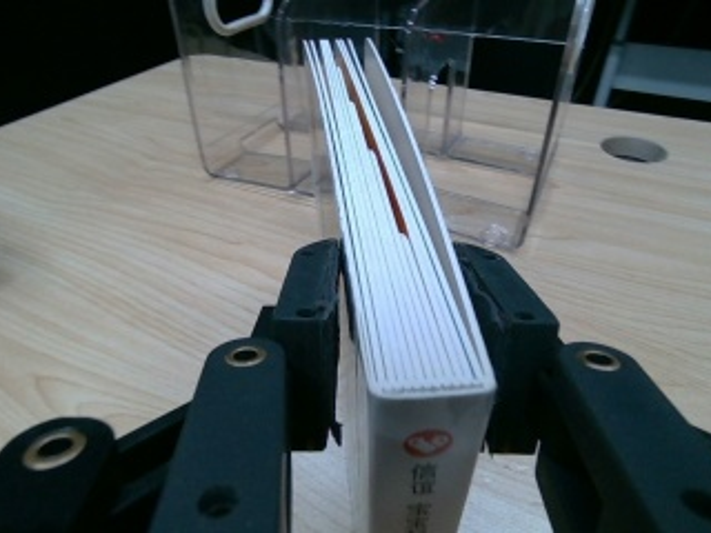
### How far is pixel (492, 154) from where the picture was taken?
About 392 millimetres.

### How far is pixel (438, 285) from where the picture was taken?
About 85 millimetres.

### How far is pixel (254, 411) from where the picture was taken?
About 59 millimetres.

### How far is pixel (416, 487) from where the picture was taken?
About 79 millimetres.

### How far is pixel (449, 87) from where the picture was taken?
About 353 millimetres.

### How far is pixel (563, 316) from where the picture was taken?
About 247 millimetres.

